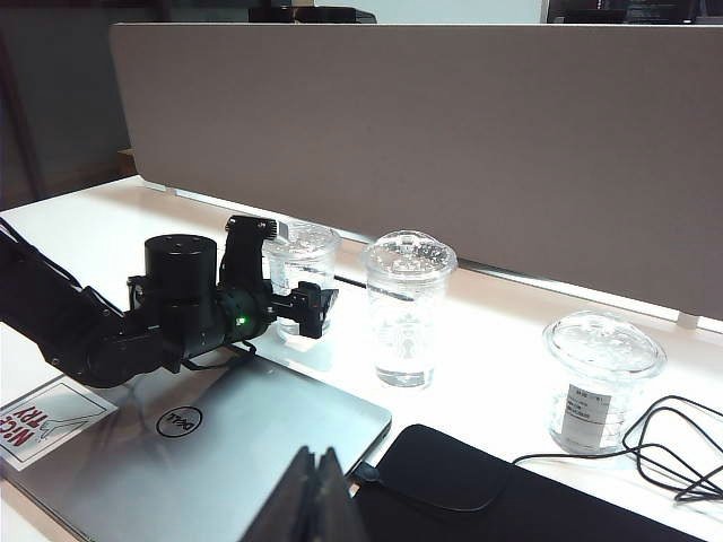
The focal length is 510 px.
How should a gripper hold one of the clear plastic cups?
It should grip the side of the cup gently and keep it upright, so that the thin plastic is not crushed.
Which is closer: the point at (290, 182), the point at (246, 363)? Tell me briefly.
Closer: the point at (246, 363)
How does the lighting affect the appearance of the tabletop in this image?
The lighting is bright enough that much of the tabletop appears washed out.
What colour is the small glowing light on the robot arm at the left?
The small glowing light is green.
